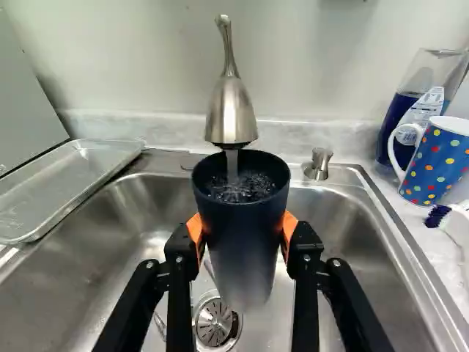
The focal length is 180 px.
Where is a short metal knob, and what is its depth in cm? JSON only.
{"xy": [319, 164], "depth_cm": 37.4}
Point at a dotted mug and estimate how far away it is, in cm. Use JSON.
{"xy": [438, 163], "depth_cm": 27.1}
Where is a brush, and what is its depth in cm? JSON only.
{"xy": [438, 215], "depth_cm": 26.9}
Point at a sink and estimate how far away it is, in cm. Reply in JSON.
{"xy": [352, 213], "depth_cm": 34.1}
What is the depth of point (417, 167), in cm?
30.0
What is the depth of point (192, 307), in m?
0.39
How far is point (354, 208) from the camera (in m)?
0.34
